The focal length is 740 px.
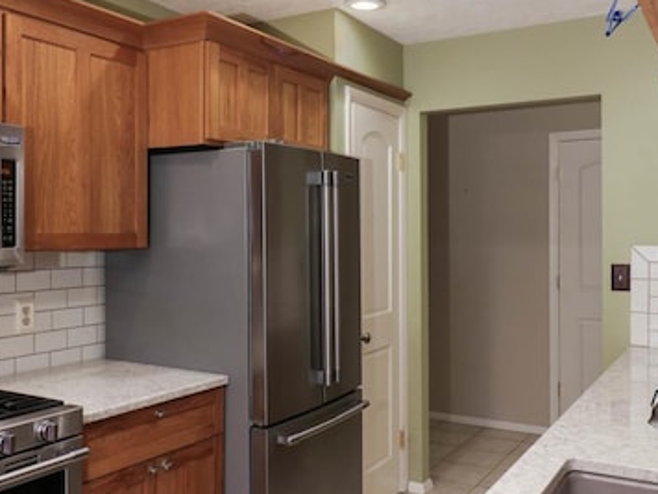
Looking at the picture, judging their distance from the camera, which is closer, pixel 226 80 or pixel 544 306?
pixel 226 80

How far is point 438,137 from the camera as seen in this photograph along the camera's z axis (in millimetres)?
5246

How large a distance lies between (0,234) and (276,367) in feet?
3.33

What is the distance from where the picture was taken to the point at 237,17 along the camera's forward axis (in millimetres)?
3408

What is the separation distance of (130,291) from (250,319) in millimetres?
579

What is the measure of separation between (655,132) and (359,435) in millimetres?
1857

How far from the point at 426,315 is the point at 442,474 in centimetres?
98

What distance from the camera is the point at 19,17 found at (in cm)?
225

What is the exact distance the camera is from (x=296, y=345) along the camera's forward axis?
2693mm

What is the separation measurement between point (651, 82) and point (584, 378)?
227cm

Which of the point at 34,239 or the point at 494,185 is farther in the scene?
the point at 494,185

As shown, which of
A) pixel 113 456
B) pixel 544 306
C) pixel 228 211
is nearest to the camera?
pixel 113 456

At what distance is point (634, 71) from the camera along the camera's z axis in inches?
132

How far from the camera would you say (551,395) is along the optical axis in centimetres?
501

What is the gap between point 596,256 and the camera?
4829mm

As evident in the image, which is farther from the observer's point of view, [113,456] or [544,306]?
[544,306]

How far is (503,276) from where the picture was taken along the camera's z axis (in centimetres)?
516

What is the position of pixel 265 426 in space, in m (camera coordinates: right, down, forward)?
(-0.22, 0.63, 2.55)

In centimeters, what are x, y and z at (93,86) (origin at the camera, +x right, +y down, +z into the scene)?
(-81, -55, 251)

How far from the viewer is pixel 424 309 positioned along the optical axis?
156 inches

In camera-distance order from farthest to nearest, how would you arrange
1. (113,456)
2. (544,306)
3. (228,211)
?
(544,306) → (228,211) → (113,456)

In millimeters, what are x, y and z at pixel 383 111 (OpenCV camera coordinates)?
(271, -677, 3727)

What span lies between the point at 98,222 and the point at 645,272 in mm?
2197
